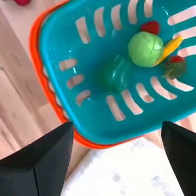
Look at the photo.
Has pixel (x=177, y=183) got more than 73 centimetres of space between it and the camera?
no
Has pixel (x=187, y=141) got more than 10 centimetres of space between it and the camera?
no
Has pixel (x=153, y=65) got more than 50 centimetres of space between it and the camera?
no
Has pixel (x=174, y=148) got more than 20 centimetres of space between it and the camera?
no
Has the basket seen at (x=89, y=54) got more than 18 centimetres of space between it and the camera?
yes
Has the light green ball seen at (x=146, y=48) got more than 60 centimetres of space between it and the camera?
no
